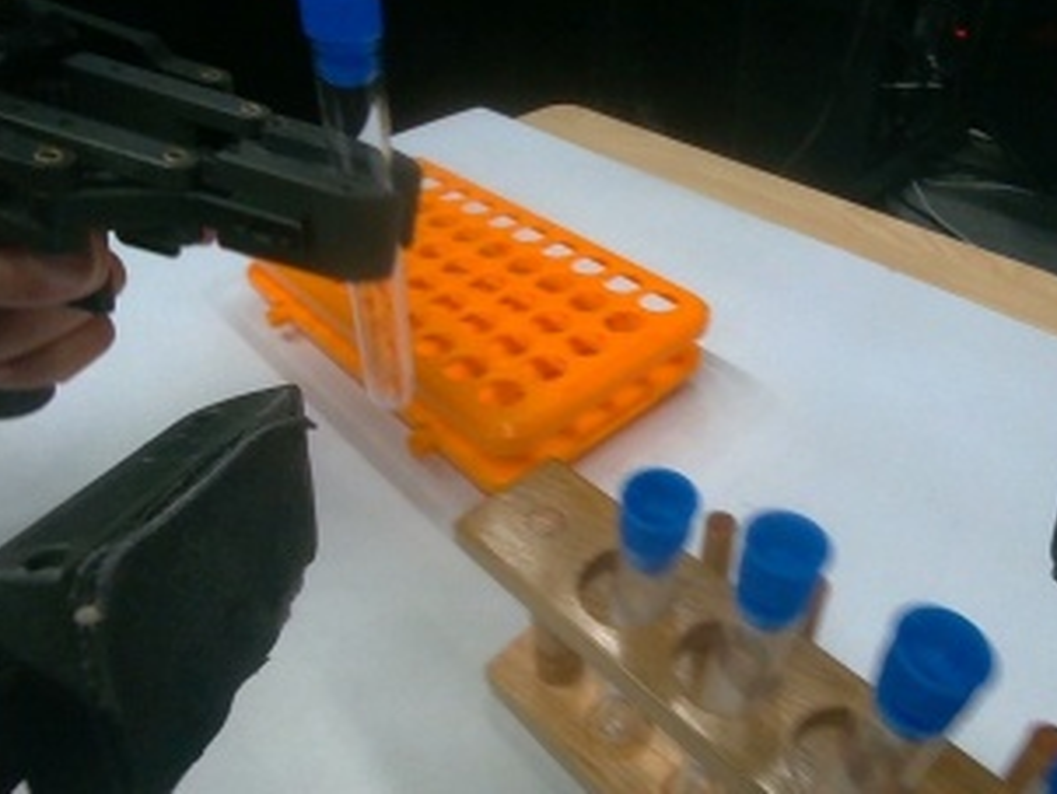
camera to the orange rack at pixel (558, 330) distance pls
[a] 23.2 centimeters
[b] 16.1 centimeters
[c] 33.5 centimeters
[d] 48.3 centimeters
c
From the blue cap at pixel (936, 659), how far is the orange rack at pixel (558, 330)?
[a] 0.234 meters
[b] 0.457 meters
a
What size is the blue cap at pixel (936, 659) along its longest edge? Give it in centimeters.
2.2 centimeters
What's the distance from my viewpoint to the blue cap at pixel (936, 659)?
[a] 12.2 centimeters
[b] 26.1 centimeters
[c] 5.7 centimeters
a
